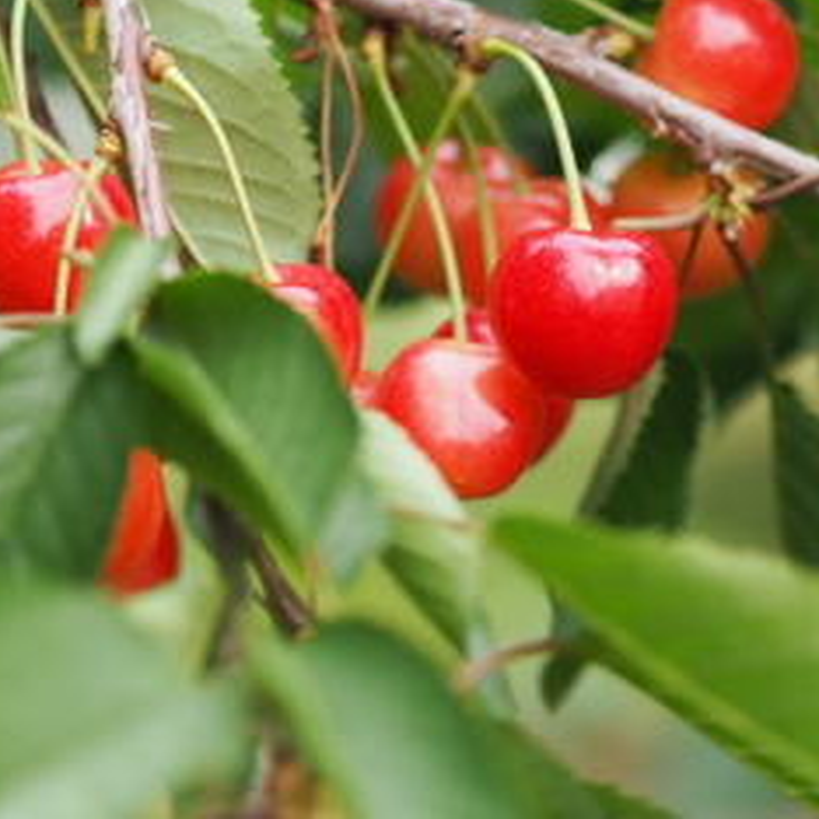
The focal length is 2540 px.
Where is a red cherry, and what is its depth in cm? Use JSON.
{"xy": [582, 309], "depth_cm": 29.3}
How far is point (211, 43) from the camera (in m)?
0.33
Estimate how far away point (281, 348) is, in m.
0.25
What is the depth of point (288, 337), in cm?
24.8
